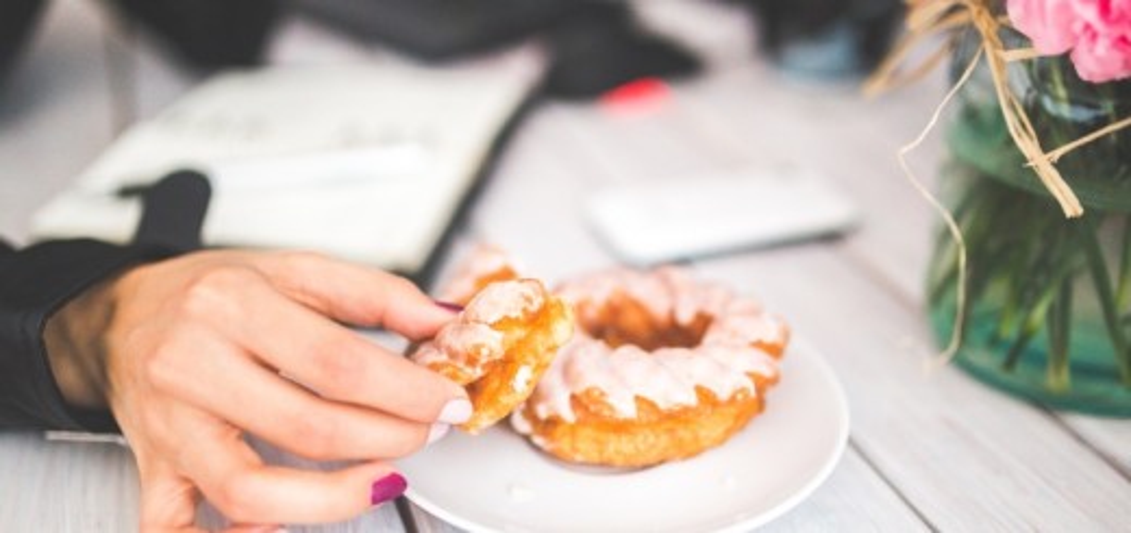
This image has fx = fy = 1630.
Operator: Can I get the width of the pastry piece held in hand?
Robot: Roughly 1.1 inches
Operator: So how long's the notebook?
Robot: Roughly 7.9 inches
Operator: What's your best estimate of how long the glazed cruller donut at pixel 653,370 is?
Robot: Roughly 3.4 inches
